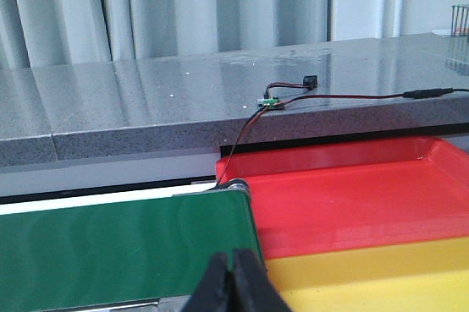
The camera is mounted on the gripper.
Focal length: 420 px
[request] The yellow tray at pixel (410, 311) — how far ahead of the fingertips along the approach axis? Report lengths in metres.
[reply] That'd be 0.188 m.
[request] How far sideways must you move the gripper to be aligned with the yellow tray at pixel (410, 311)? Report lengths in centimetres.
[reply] Roughly 14.6 cm to the right for the yellow tray at pixel (410, 311).
